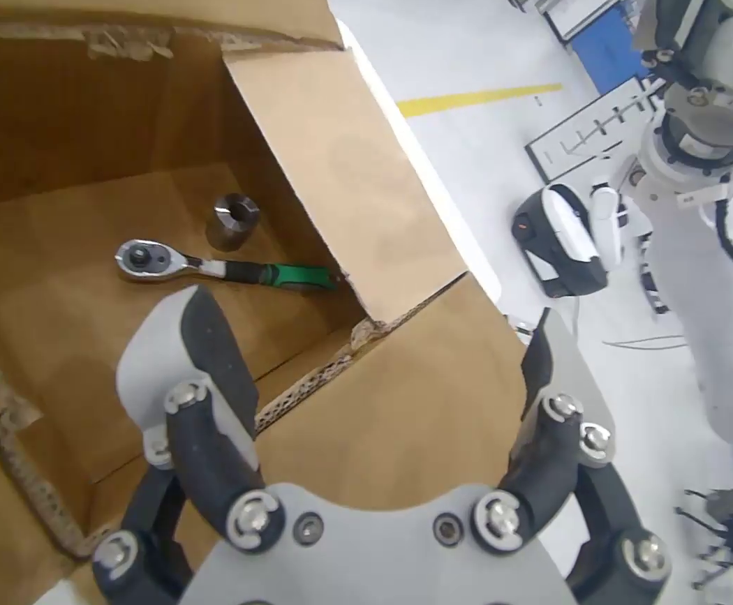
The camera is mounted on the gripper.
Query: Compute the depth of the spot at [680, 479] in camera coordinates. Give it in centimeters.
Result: Around 252.4 cm.
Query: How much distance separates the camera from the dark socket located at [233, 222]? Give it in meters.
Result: The dark socket located at [233, 222] sits about 0.297 m away.
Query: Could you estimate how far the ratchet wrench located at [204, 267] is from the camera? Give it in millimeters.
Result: The ratchet wrench located at [204, 267] sits about 301 mm away.
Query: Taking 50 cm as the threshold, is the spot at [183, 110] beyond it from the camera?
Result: No
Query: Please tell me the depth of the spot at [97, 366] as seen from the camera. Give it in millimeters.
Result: Roughly 245 mm.
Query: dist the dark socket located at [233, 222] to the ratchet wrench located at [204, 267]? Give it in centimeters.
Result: Around 4.8 cm, point to point.
